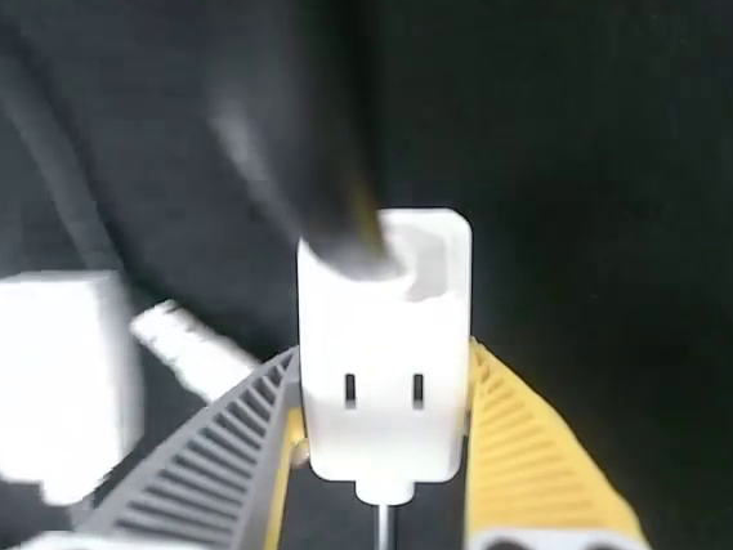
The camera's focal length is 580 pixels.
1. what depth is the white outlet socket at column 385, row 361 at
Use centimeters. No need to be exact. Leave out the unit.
11
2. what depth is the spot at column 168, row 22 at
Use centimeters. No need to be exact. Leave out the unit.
14
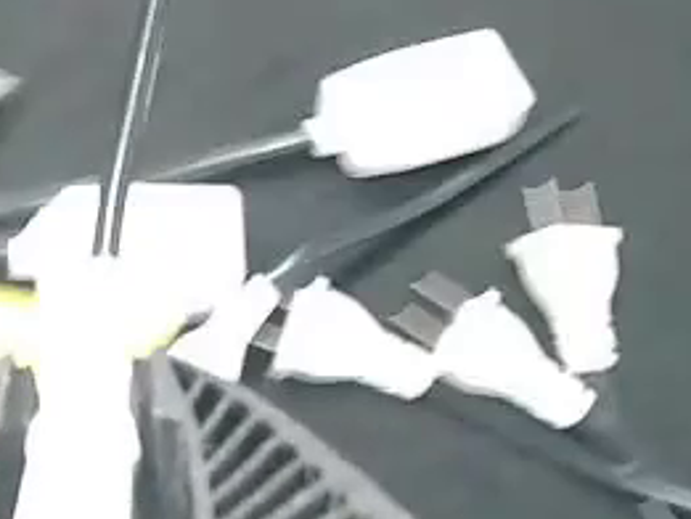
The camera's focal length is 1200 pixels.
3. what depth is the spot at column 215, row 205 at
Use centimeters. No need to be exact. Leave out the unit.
31
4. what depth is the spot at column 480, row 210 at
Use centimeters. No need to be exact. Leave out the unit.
35
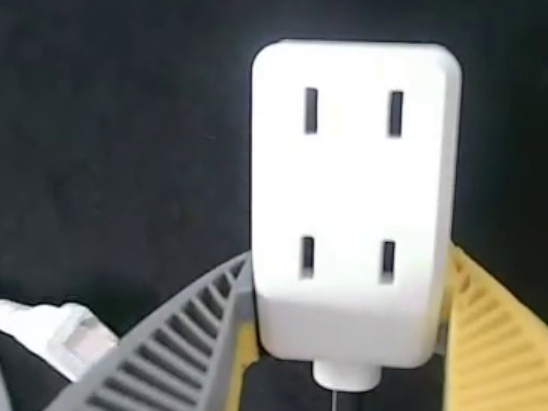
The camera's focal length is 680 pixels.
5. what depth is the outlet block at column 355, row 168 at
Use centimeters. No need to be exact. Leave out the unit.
11
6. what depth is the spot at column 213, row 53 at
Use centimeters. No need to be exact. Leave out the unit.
19
